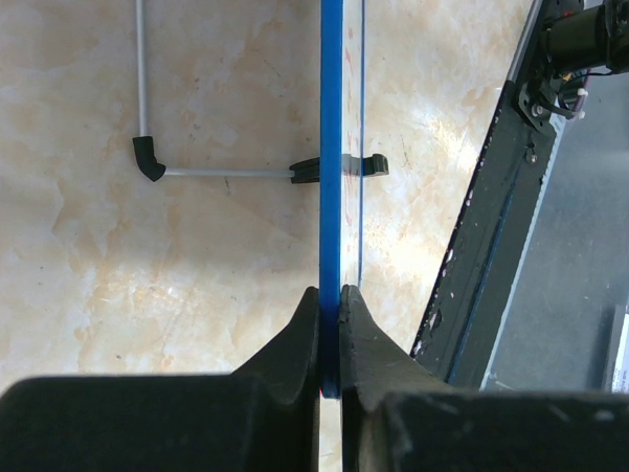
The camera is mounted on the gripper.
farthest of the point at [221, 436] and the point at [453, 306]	The point at [453, 306]
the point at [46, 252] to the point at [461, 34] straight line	40 centimeters
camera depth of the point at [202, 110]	28 centimeters
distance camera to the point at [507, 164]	49 centimeters
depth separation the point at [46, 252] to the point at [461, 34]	19 centimeters
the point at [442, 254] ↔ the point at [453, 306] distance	6 centimeters
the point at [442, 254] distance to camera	43 centimeters
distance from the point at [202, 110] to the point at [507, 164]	35 centimeters
